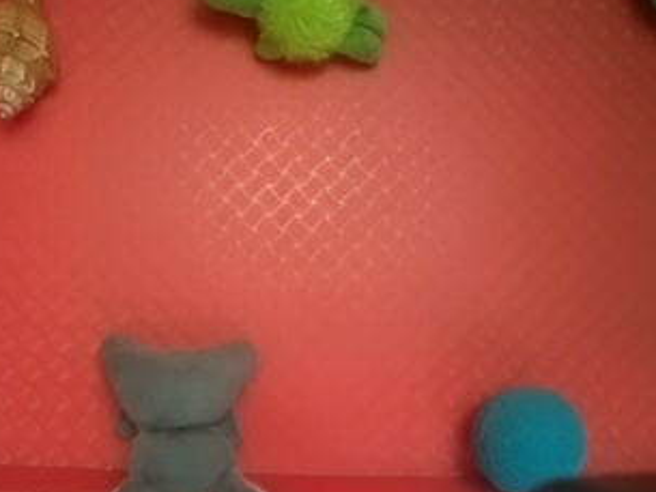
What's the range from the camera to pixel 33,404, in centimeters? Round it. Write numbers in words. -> twenty-six centimetres
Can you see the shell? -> yes
